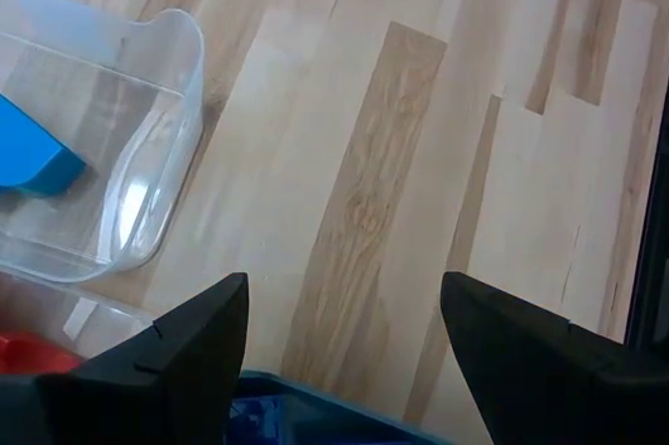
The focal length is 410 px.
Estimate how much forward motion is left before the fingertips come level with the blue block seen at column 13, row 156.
11.6 centimeters
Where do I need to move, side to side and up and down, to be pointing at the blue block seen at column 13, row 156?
16.6 centimeters to the left and 1.4 centimeters up
